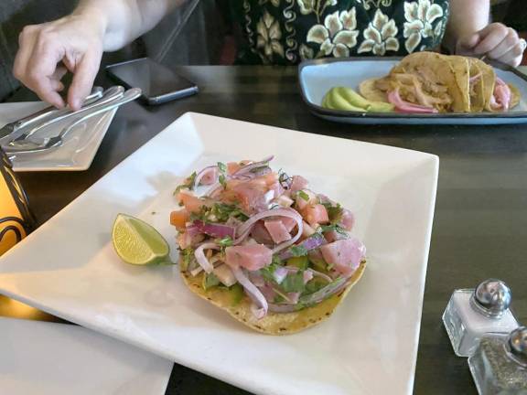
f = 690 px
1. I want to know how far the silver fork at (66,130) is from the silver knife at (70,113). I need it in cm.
2.6 centimetres
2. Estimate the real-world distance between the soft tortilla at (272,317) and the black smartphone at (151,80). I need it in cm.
44.6 centimetres
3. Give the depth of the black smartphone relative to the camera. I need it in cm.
90.2 centimetres
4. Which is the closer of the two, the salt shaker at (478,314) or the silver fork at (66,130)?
the salt shaker
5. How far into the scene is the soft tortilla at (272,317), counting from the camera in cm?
56.4 centimetres
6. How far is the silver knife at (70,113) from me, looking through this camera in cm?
77.2 centimetres
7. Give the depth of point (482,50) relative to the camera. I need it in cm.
93.8 centimetres
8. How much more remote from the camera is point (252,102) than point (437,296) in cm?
28.3 centimetres
